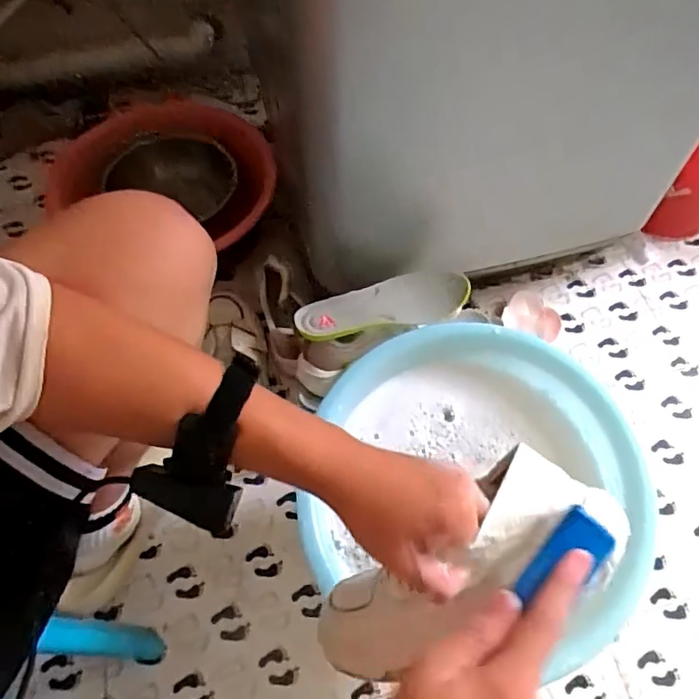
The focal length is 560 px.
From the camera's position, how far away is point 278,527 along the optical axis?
804 mm

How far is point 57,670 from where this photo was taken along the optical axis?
73.2cm

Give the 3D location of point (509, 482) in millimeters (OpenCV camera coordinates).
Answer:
(113, 92, 399)

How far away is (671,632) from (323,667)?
44.9cm

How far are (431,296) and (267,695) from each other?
523 mm

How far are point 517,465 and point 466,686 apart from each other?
152 mm

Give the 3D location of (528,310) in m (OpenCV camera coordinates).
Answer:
(0.305, -0.068, 0.942)

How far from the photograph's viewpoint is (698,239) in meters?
1.03

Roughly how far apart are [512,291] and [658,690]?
0.60 m

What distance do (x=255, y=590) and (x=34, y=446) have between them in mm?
442

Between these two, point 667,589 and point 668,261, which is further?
point 668,261

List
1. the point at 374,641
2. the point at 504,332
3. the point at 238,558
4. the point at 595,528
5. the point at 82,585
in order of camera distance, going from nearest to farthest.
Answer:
the point at 595,528
the point at 374,641
the point at 504,332
the point at 82,585
the point at 238,558

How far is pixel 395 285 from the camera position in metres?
0.75

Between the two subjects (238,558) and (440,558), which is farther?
(238,558)

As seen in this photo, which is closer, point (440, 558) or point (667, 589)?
point (440, 558)

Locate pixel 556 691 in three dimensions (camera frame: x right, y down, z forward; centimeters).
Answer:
(25.6, 41.7, 71.3)

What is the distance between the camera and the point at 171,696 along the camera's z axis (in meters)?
0.72

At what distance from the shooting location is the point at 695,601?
752 millimetres

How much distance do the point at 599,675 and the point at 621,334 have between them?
1.663ft

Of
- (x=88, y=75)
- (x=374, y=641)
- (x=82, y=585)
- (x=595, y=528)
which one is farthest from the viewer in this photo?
(x=88, y=75)

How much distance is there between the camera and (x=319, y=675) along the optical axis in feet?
2.37

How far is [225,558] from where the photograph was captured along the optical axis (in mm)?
782

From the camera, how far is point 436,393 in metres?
0.64
